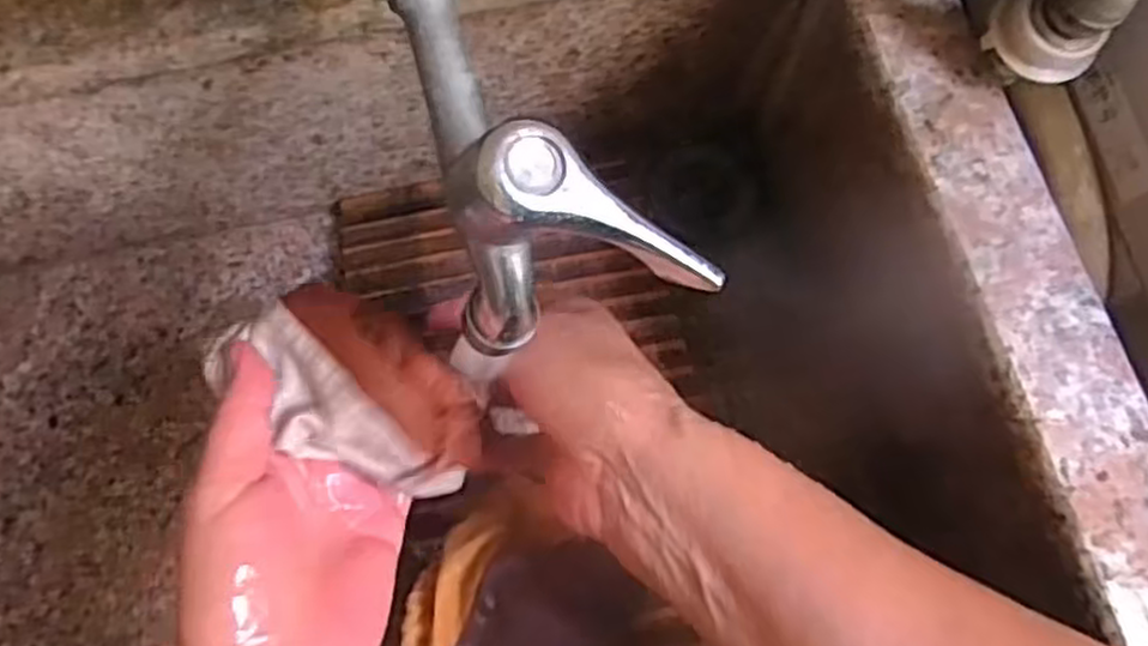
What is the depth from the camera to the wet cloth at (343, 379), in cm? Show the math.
Edge pixels: (258, 315), (459, 490)
Real size across the view: about 9.9 cm
Size in the image = sqrt((459 - 258)^2 + (490 - 315)^2) = 267 px
Focal length: about 880 px
Depth = focal length * real size / size in the image = 880 * 9.9 / 267 = 32.6 cm
